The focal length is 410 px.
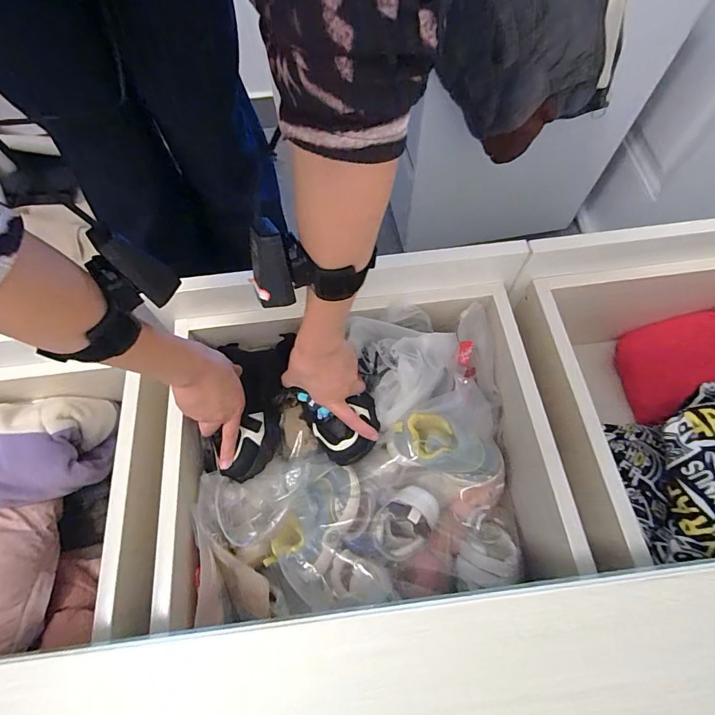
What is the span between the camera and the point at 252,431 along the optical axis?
50.3 centimetres

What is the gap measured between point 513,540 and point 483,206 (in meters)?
0.581

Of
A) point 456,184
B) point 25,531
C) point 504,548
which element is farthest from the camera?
point 456,184

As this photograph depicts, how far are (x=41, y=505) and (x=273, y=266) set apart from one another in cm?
51.9

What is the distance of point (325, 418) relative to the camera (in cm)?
49.5

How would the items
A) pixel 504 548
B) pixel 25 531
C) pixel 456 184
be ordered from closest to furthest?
pixel 504 548 < pixel 25 531 < pixel 456 184

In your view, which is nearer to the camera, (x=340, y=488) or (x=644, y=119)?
(x=340, y=488)

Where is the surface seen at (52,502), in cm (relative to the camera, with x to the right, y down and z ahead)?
(-43.1, 20.5, 58.0)

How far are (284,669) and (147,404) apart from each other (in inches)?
16.24

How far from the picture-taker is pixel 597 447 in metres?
0.465

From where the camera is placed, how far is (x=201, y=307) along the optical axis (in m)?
0.544

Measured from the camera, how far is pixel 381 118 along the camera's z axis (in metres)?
0.226

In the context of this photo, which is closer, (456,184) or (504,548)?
(504,548)

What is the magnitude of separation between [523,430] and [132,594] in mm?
468

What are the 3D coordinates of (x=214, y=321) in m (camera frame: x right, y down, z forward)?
(-0.194, -0.048, 0.554)

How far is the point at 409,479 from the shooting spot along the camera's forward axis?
1.809 ft

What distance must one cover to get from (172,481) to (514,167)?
2.447ft

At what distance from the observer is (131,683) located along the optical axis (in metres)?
0.521

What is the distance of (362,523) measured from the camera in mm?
508

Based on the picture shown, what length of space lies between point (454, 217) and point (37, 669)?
89.9 cm

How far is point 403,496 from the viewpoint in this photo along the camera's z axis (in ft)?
1.550

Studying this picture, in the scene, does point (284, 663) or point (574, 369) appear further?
point (284, 663)

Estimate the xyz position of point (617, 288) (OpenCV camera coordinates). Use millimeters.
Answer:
(518, -137, 815)
